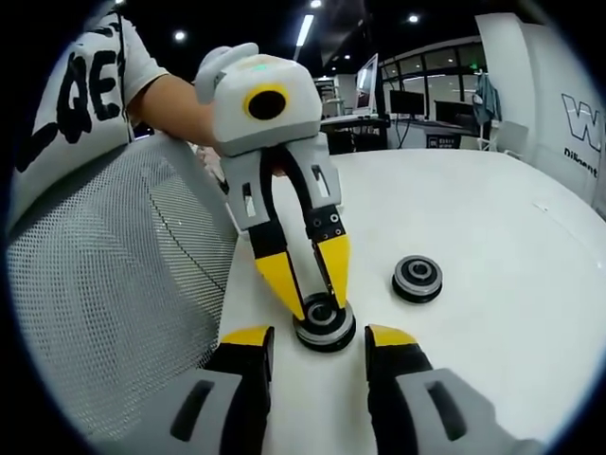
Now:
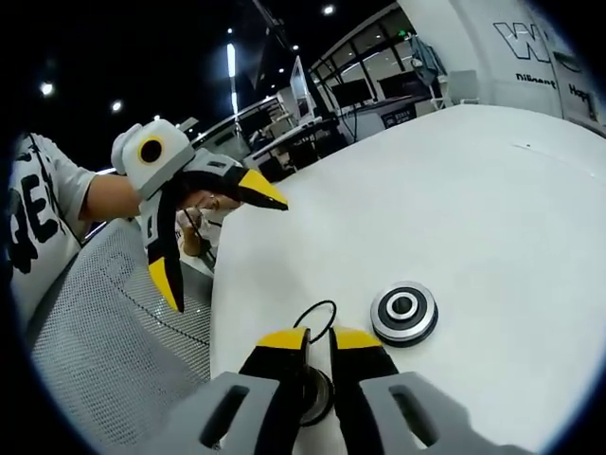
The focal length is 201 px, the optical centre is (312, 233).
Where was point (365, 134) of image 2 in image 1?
[408, 145]
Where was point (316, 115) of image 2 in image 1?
[374, 111]
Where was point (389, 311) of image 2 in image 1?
[410, 269]
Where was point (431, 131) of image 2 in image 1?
[469, 165]
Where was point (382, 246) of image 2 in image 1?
[407, 232]
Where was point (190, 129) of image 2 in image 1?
hidden
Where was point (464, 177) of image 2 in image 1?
[483, 210]
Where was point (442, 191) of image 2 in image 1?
[463, 212]
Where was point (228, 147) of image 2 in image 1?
hidden
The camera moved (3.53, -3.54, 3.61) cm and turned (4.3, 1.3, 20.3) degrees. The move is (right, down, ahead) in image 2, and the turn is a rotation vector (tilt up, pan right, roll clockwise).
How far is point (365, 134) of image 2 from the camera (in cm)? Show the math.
Same point in image 1: (408, 145)
Lens distortion: too large to triangulate
Depth ≈ 191.8 cm
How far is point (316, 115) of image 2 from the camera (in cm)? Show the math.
Same point in image 1: (374, 111)
Lens distortion: too large to triangulate
Depth ≈ 58.1 cm
